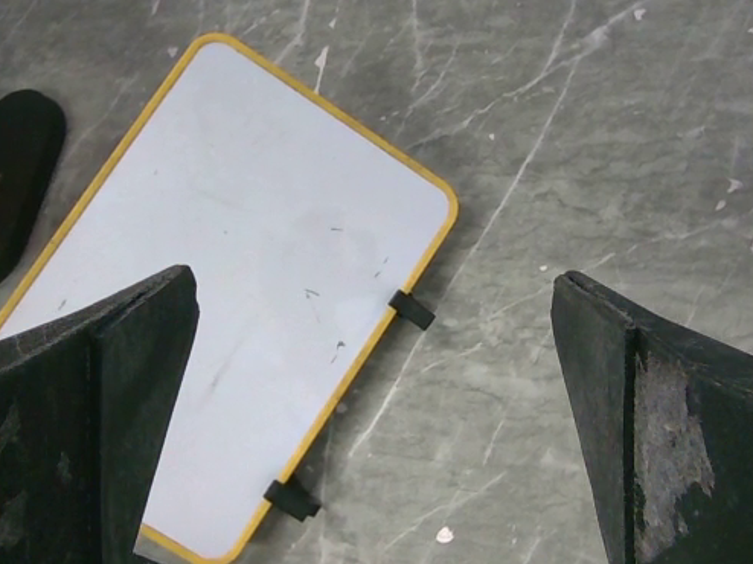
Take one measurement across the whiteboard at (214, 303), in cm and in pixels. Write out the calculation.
Real size ≈ 20.9 cm
Opposite edges: (75, 208), (342, 391)
Apparent size = √((342 - 75)² + (391 - 208)²) = 324 px
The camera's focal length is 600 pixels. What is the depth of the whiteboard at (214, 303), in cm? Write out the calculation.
Distance from the camera = focal length · real size / apparent size = 600 · 20.9 / 324 = 38.7 cm
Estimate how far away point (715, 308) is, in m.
0.361
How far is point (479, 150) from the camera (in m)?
0.451
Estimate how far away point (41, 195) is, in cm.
59.9
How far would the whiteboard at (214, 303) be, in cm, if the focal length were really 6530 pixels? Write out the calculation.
Distance from the camera = focal length · real size / apparent size = 6530 · 20.9 / 324 = 421.2 cm
